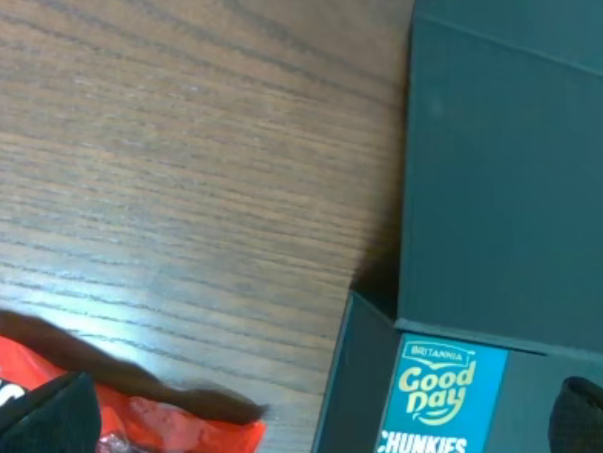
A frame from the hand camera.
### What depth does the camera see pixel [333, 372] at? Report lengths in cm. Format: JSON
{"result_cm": 30.0}

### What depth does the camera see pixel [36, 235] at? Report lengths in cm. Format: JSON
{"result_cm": 26.9}

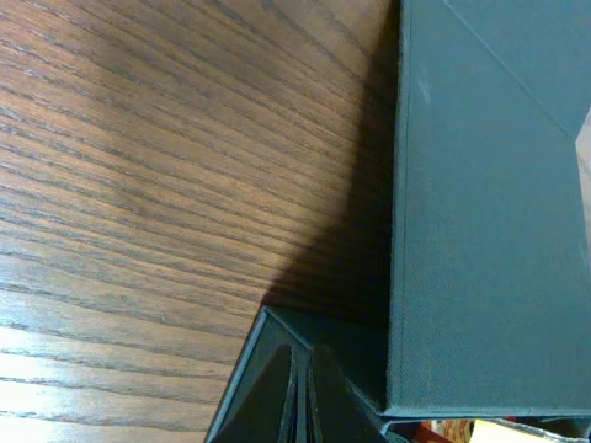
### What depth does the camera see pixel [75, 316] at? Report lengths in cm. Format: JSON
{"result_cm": 14.5}

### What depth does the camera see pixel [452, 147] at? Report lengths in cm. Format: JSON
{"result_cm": 16.8}

